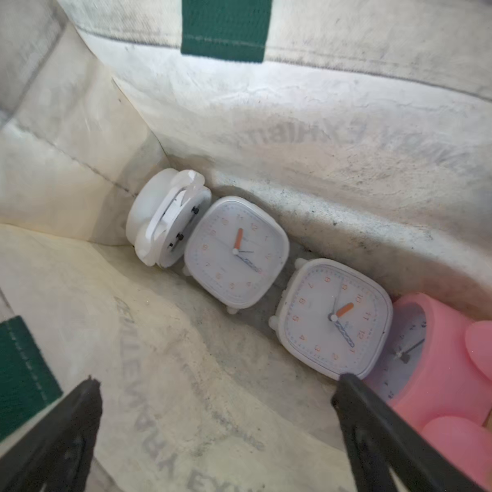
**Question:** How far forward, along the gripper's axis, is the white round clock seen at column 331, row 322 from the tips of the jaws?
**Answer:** 132 millimetres

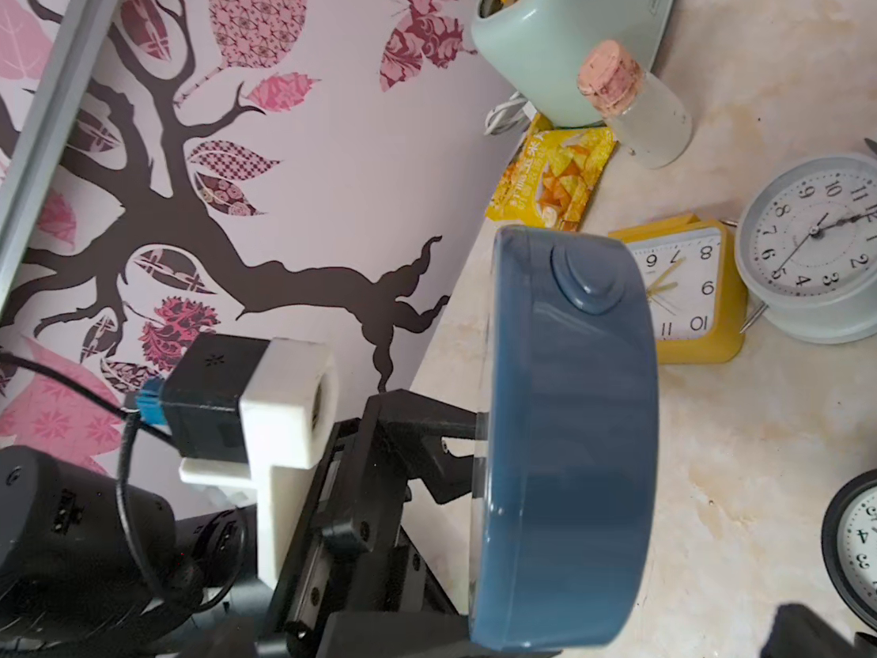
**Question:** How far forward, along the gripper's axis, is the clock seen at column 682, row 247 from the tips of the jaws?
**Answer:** 370 millimetres

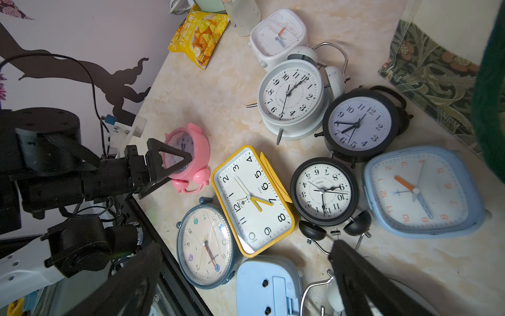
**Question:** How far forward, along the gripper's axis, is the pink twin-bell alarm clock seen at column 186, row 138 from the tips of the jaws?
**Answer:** 283 millimetres

